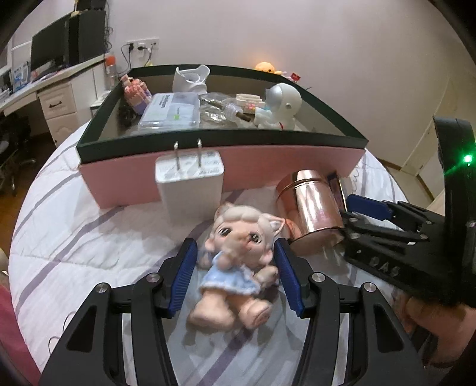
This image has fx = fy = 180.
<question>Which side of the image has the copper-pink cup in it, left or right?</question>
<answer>right</answer>
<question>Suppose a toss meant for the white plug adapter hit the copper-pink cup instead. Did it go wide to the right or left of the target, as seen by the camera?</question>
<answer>right</answer>
